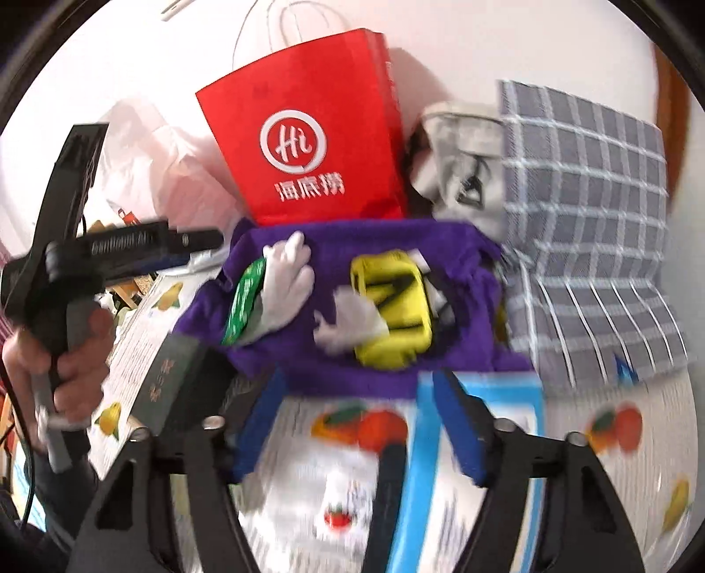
distance from camera to the white tissue @ (348, 324)? Give it in cm. No need to be exact. Digits only. Answer 'NOT_FOUND' if you can't see it.
23

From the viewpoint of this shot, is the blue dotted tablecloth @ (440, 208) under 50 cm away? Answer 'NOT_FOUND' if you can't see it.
NOT_FOUND

Give a pixel on a purple towel, and its distance along the optical axis in cm. Answer 'NOT_FOUND' if you can't see it.
(379, 240), 34 cm

am i right that the point at (506, 98) is further from camera than the point at (273, 185)
no

how far apart the point at (208, 311) and the yellow pouch @ (390, 309)
Give it in cm. No need to be exact. Digits only. Answer 'NOT_FOUND' if you can't see it.
23

Guess how far the point at (542, 135) is from the lens. Give it in cm. No need to be exact. Digits only.
17

